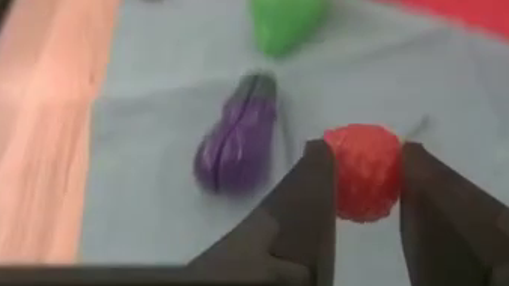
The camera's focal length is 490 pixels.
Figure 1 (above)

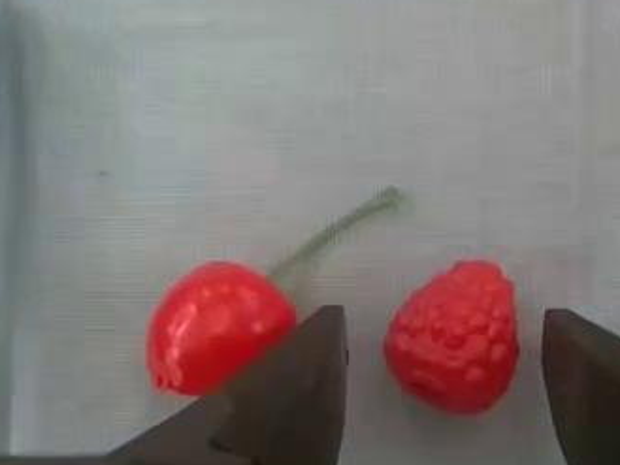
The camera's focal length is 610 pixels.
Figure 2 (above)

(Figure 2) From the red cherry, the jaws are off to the right as seen in the photo.
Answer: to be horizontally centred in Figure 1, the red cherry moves left.
